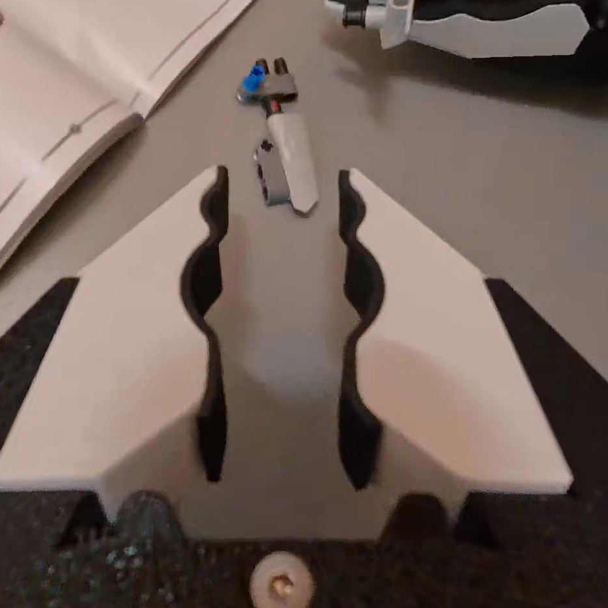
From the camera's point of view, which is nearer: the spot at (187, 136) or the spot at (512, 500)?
the spot at (512, 500)
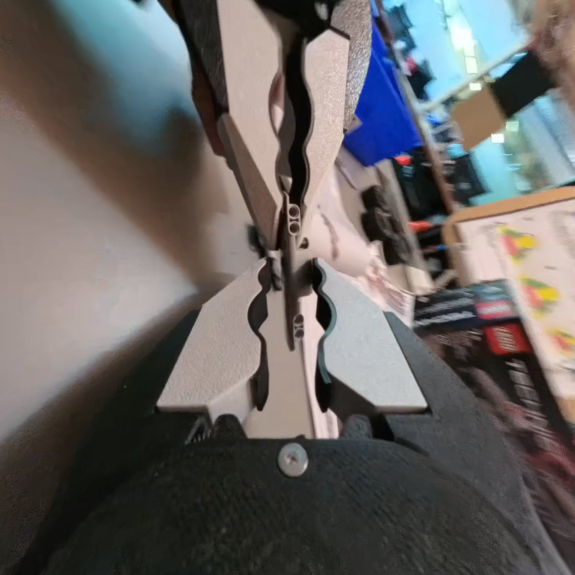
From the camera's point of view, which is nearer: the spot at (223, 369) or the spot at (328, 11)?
the spot at (223, 369)
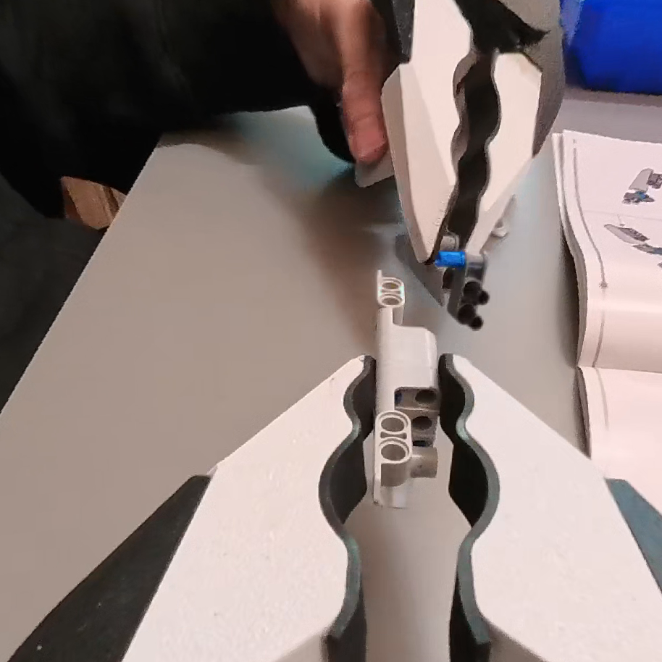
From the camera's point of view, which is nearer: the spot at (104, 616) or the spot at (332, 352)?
the spot at (104, 616)
